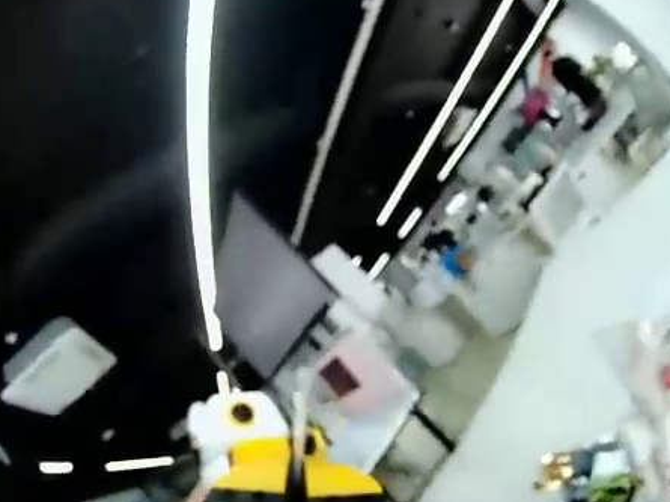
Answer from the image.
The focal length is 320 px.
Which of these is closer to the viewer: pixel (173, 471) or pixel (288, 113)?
pixel (288, 113)
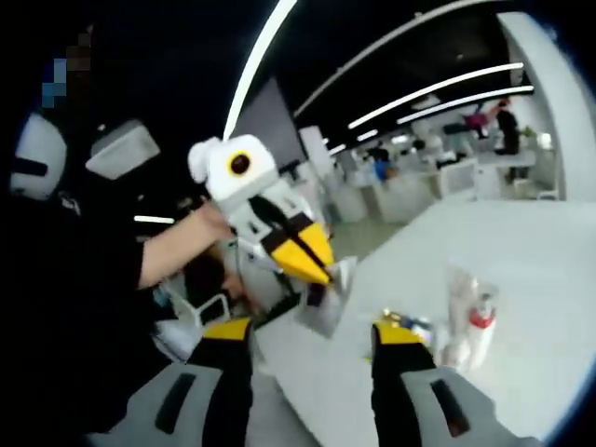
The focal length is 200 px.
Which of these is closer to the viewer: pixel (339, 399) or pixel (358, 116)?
pixel (339, 399)
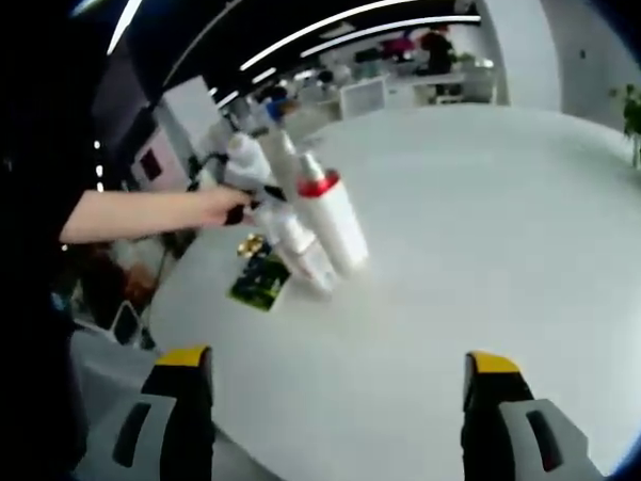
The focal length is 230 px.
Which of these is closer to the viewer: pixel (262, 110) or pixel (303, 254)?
pixel (303, 254)
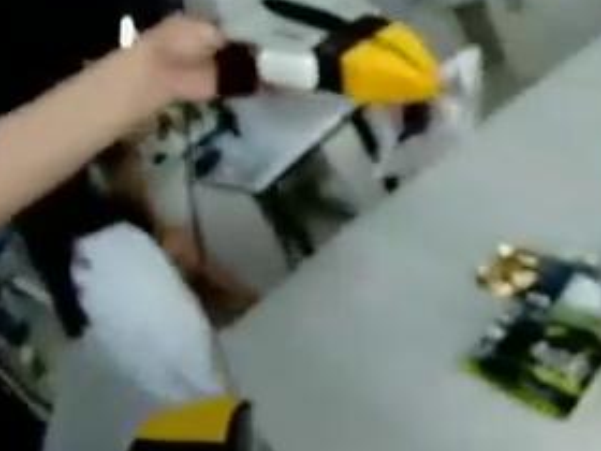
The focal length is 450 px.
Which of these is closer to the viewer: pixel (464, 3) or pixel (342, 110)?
pixel (342, 110)
